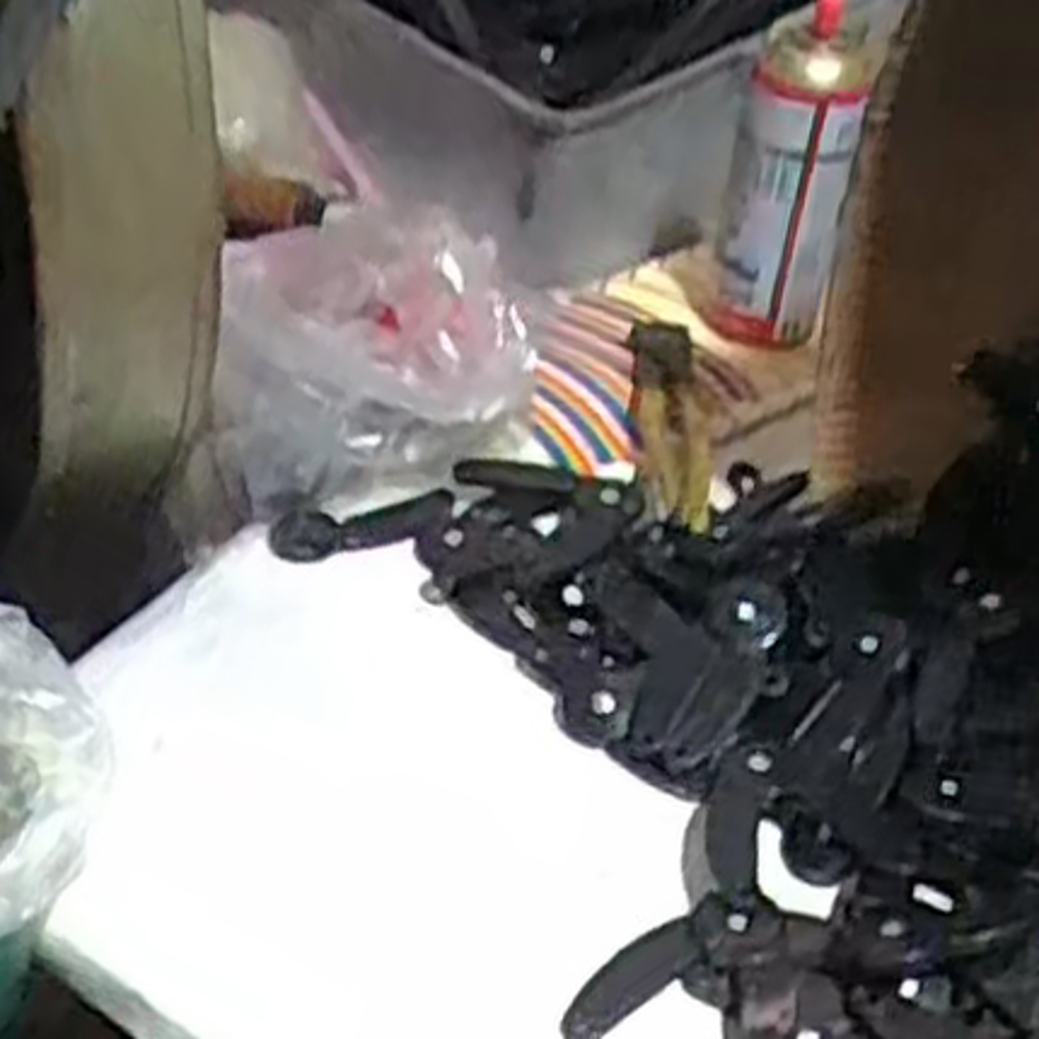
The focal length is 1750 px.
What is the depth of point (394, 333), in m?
0.74
